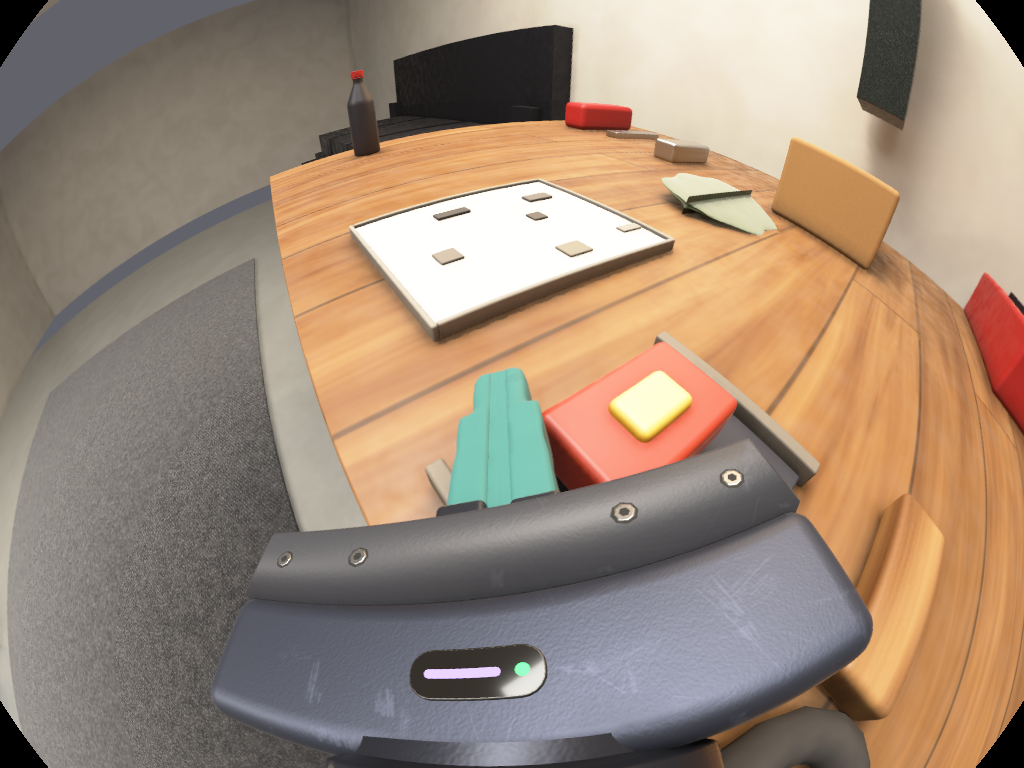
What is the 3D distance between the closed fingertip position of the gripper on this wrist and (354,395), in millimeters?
106

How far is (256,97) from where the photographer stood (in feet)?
9.876

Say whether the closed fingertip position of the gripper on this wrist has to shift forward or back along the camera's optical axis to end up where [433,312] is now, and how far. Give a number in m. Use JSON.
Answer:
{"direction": "forward", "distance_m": 0.090}

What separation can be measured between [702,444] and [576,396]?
55mm

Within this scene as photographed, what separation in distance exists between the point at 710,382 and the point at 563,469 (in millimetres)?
78

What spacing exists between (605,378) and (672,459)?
0.145 feet

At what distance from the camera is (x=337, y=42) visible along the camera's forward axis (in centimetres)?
310.3

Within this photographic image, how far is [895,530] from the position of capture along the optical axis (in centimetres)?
10.8

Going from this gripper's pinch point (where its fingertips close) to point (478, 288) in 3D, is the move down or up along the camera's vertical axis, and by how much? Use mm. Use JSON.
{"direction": "up", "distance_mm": 74}

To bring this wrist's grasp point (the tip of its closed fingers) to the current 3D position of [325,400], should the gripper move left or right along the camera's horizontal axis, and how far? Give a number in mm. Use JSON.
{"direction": "left", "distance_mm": 111}

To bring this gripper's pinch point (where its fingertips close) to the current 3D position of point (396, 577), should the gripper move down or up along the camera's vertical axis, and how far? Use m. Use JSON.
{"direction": "down", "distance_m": 0.031}

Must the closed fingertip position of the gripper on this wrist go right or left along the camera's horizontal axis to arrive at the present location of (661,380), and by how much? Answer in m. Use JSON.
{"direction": "right", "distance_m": 0.064}

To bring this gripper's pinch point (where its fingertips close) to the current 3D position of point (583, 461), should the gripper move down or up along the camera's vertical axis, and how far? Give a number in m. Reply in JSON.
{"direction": "down", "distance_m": 0.024}

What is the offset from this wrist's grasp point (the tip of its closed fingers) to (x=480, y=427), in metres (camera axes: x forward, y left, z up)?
(-0.040, 0.007, -0.011)

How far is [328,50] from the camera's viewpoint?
312.5 centimetres

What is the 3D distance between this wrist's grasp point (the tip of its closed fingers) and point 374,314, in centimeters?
15.7

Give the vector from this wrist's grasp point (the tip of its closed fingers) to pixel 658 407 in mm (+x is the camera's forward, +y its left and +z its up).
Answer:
(-22, -59, -6)

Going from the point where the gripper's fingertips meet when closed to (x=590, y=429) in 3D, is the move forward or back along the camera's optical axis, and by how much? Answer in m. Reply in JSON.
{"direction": "back", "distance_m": 0.022}

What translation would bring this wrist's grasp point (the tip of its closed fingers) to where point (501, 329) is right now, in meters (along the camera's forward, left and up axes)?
(0.093, 0.004, 0.040)

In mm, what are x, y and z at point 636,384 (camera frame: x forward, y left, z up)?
(141, -50, 0)
